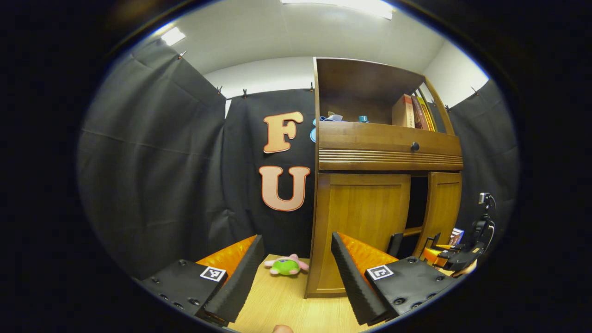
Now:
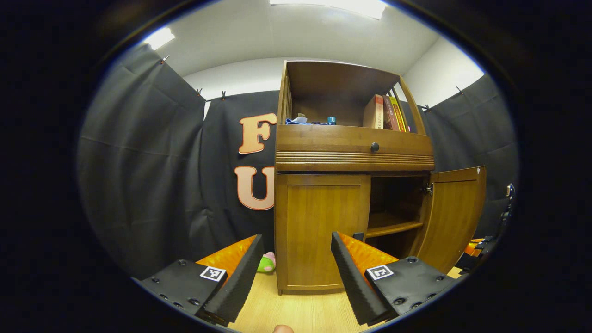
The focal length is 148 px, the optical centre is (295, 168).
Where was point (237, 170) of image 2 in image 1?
[261, 170]
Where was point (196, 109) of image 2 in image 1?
[217, 107]
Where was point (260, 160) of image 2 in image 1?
[287, 160]
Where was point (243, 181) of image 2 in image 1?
[267, 181]
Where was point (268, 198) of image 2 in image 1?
[295, 199]
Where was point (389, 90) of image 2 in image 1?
[415, 90]
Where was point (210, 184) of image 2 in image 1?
[233, 184]
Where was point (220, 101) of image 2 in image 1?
[241, 99]
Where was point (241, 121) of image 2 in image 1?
[265, 119]
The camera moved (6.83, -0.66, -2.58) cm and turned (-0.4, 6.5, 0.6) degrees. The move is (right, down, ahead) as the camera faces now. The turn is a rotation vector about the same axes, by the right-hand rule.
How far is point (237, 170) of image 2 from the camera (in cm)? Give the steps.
Same point in image 1: (261, 170)
Lens distortion: small
With the camera's turn undone = (261, 170) rotated by (0.4, -6.5, -0.6) degrees = (243, 169)
Shift in x = 243 − 237 = 6 px, too small to triangulate
Depth ≈ 92.1 cm
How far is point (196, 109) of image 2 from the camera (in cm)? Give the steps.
Same point in image 1: (217, 107)
Lens distortion: too large to triangulate
Depth ≈ 86.0 cm
